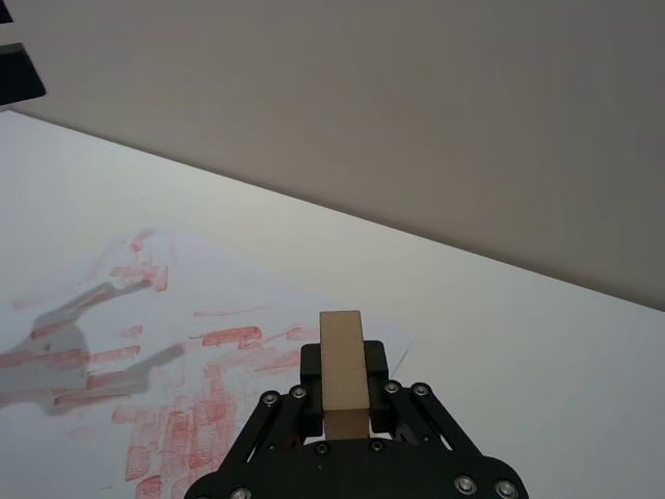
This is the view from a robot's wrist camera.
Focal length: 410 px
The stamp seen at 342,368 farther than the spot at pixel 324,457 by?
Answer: 2 inches
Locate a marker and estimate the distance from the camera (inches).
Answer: No marker in view
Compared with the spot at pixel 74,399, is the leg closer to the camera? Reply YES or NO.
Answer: Not in this picture
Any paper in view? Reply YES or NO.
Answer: YES
